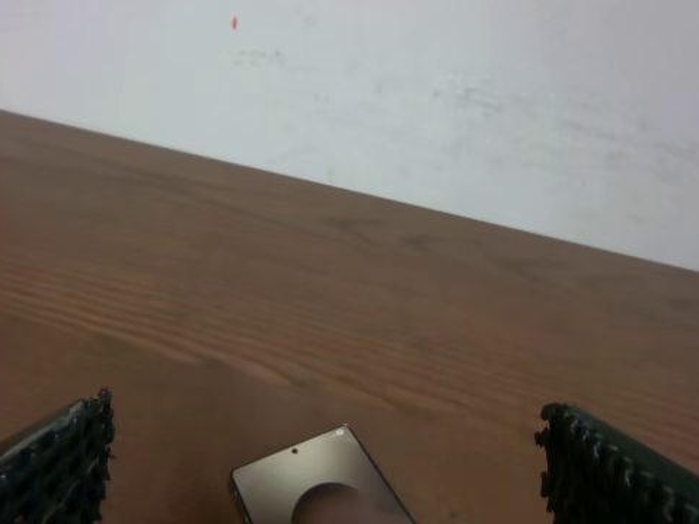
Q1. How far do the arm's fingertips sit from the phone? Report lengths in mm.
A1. 178 mm

